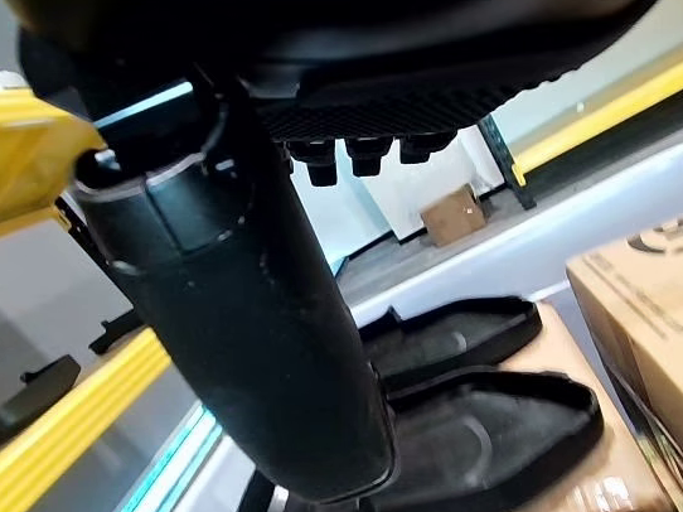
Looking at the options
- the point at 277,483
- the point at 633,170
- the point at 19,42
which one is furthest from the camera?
the point at 633,170

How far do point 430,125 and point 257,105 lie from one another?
0.032 meters

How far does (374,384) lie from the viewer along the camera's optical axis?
75 mm

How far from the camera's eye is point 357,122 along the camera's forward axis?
69mm

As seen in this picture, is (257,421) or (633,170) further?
(633,170)

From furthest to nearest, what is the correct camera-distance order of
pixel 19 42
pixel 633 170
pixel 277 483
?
pixel 633 170 → pixel 277 483 → pixel 19 42

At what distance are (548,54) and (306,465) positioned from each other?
0.075 metres

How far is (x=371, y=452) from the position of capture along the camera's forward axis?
0.238ft

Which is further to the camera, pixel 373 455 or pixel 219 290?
pixel 373 455

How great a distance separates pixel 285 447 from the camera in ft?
0.215

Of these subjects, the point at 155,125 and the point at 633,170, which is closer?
the point at 155,125

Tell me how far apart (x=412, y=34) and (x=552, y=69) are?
0.071 ft

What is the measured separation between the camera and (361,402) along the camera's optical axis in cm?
6.9

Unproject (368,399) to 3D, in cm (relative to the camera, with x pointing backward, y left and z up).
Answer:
(-7.1, -0.5, -2.7)

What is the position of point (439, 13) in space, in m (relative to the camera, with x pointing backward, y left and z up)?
(-0.047, -0.011, 0.029)

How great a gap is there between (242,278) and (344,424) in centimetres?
3.4

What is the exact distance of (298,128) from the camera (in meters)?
0.070

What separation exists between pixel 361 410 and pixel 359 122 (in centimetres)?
5.2

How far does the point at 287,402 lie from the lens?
0.062m

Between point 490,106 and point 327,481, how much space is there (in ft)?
0.242

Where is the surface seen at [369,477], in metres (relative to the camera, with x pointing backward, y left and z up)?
(-0.074, -0.006, -0.044)

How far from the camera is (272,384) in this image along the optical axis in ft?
0.196

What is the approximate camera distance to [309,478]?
0.070 meters
